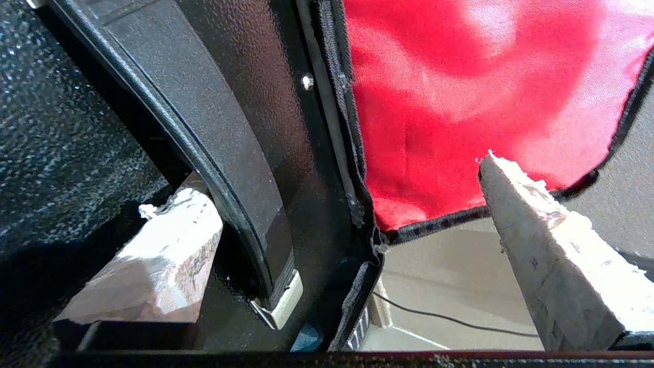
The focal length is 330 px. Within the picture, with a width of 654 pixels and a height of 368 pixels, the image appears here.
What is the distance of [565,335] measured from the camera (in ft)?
0.245

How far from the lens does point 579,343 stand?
7.1 cm
